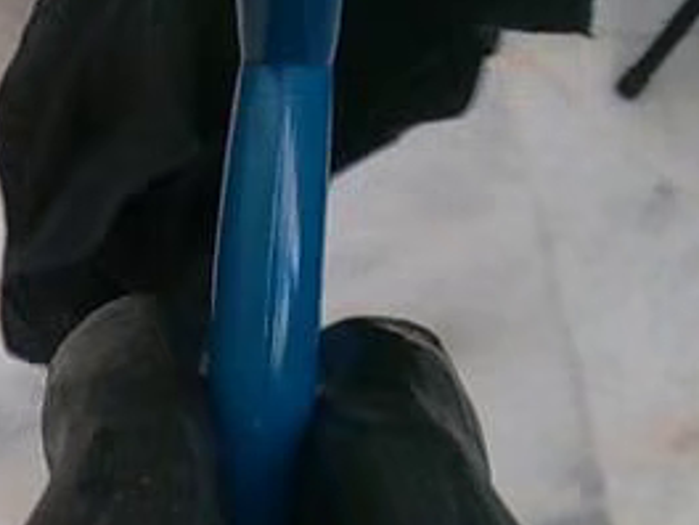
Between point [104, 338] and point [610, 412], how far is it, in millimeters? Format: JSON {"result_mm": 876}
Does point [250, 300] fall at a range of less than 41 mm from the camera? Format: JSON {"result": false}
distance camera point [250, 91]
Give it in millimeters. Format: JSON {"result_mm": 88}
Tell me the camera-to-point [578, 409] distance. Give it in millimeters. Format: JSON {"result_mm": 920}
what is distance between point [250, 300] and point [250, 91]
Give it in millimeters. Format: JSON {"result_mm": 17}
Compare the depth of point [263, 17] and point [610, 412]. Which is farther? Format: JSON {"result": "point [610, 412]"}
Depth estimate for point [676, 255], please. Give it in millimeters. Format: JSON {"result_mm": 1003}
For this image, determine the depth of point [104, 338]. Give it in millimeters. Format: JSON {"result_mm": 88}
